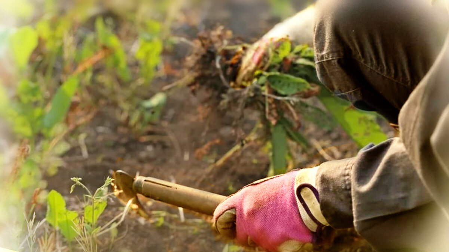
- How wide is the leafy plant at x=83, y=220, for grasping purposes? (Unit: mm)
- 108 millimetres
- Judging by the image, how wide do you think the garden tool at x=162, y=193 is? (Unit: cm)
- 6.7 centimetres
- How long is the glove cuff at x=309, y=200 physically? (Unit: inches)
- 3.6 inches
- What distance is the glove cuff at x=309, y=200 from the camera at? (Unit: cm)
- 127.7 centimetres
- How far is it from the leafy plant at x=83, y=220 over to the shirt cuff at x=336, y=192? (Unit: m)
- 0.404 metres
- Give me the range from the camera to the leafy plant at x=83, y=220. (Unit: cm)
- 139.5 centimetres
